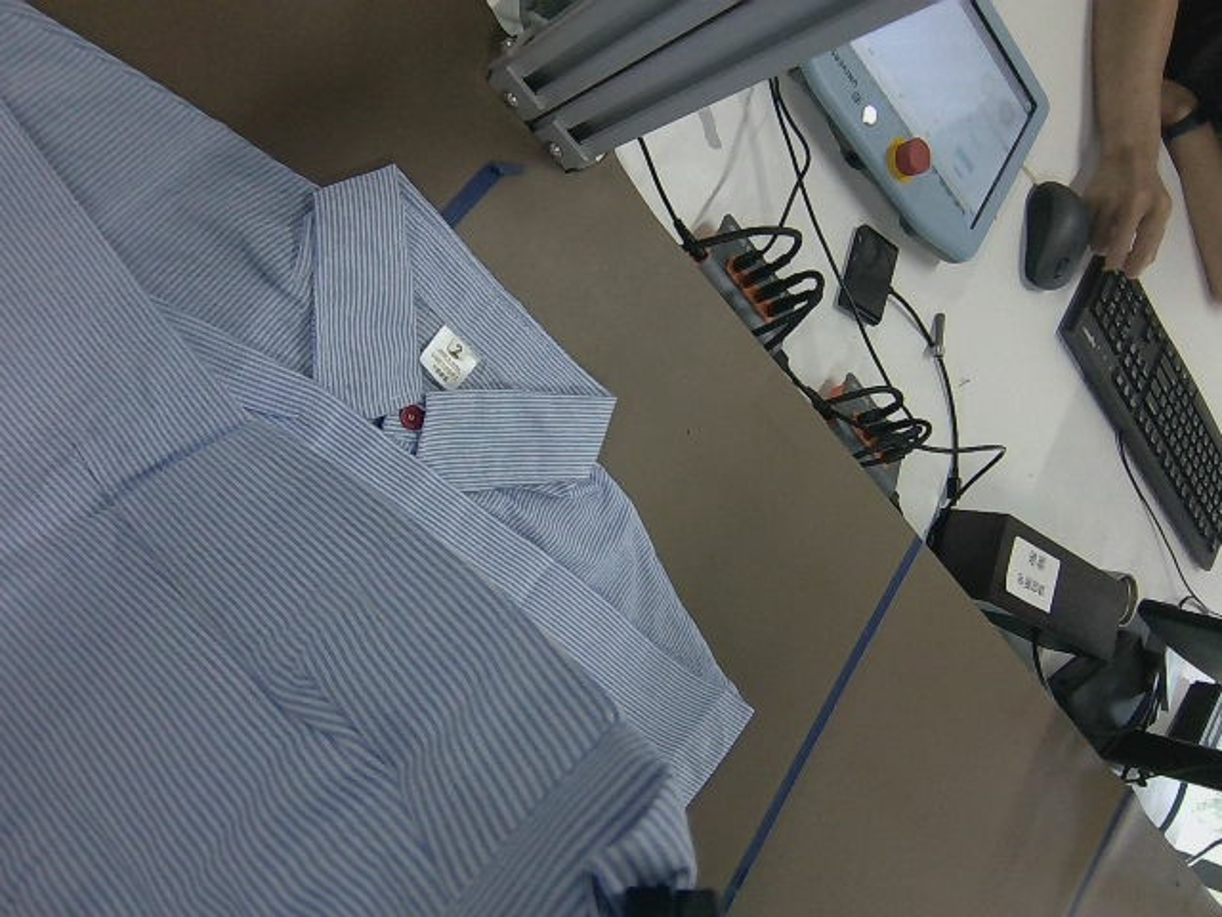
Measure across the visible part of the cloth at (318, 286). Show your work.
True size ≈ 47.5 cm
Endpoints: (91, 46), (738, 731)
Size in pixels = √((738 − 91)² + (731 − 46)²) = 942 px
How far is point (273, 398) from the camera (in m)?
0.392
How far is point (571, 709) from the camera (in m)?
0.222
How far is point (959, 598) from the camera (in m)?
0.686
